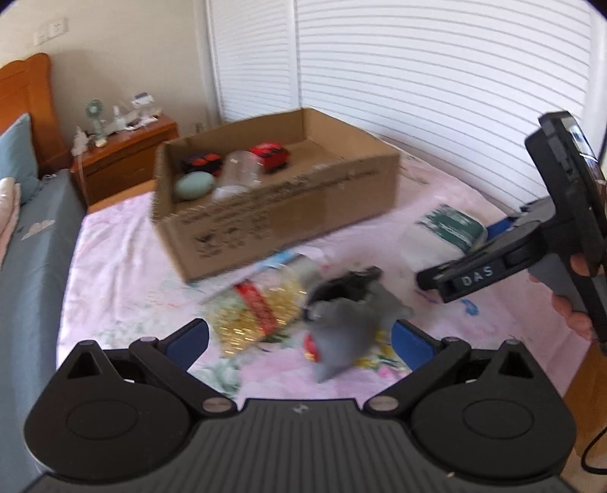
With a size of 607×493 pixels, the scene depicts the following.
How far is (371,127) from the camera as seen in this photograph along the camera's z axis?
0.632 meters

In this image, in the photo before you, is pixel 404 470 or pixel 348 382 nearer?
pixel 404 470

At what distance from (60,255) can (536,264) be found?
0.851 m

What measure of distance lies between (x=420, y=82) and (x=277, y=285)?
0.517 meters

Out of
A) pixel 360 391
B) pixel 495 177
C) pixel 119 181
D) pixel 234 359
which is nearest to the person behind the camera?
pixel 360 391

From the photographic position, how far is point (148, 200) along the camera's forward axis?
1.256 feet

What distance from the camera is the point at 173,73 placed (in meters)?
1.120

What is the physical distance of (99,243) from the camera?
0.315 meters

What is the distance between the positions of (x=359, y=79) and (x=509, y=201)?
43.6 centimetres

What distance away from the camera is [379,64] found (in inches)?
19.91

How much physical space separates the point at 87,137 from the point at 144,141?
374 millimetres

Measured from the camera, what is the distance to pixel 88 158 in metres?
0.803

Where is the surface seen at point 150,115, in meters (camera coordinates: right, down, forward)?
(-0.689, -0.638, 1.049)

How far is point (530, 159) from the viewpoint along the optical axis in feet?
1.151

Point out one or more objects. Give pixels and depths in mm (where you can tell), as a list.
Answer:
- nightstand (125, 151): 886 mm
- tub (444, 234): 227 mm
- black-and-red toy (201, 162): 362 mm
- red band (262, 315)

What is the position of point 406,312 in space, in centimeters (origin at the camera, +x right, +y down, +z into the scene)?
(7.2, 3.9, 18.1)

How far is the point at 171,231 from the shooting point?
0.698 feet

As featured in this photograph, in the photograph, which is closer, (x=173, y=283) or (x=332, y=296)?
(x=332, y=296)
